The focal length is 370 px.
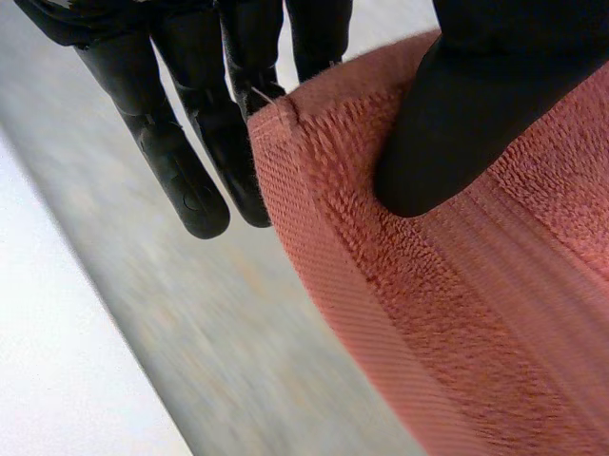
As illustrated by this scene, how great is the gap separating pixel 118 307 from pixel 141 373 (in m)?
0.11

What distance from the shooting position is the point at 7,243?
0.60 meters

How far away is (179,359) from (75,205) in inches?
12.85

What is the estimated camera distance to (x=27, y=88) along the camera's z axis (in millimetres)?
682

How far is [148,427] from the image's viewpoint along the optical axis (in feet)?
1.81

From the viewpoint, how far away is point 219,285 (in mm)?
569

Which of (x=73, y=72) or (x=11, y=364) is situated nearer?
(x=11, y=364)

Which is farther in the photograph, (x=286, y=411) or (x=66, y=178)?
(x=66, y=178)

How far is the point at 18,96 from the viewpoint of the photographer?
27.09 inches

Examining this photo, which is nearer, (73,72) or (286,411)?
(286,411)

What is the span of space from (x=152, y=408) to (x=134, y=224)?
0.952 ft

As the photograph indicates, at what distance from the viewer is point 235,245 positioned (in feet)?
1.86

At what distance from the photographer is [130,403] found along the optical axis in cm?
56.1

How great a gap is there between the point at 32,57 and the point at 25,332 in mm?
498

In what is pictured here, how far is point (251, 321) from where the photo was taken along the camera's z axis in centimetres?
55.2

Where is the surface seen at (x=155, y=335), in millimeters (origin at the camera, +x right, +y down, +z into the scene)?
(-237, 166, 589)

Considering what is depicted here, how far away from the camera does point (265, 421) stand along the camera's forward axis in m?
0.53

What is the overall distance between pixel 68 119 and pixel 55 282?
29.0cm

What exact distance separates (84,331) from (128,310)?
7.2 cm

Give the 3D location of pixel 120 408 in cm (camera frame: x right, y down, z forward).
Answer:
(-27.7, 26.5, 55.4)

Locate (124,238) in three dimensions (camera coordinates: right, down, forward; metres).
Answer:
(-0.301, 0.013, 0.618)
